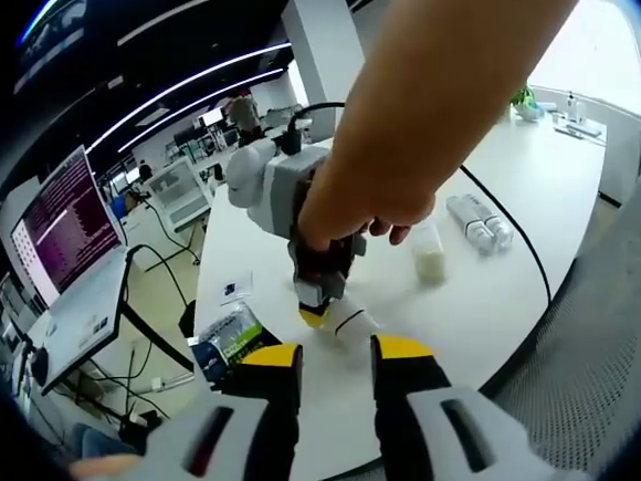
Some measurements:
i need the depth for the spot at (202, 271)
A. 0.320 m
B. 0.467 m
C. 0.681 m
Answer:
B. 0.467 m
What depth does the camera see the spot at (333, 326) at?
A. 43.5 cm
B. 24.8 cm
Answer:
B. 24.8 cm
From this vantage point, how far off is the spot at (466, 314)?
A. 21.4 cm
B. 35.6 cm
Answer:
A. 21.4 cm
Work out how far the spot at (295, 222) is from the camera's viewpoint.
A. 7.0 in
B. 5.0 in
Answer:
A. 7.0 in
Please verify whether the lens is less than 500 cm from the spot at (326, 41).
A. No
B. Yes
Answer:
B. Yes
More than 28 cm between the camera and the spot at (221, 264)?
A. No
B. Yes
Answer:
B. Yes
